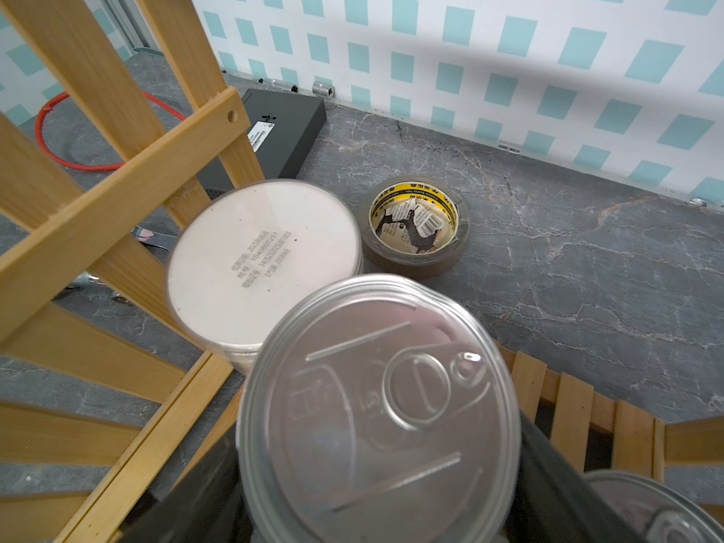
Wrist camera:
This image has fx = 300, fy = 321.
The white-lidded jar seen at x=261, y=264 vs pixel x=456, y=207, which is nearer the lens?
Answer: white-lidded jar seen at x=261, y=264
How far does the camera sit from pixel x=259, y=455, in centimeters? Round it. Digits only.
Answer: 8
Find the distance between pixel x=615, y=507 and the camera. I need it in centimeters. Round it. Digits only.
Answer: 10
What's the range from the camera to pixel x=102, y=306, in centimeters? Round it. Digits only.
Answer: 27
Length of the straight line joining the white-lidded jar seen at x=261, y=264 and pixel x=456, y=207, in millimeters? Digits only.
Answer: 198
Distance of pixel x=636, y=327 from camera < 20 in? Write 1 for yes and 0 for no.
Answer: 1
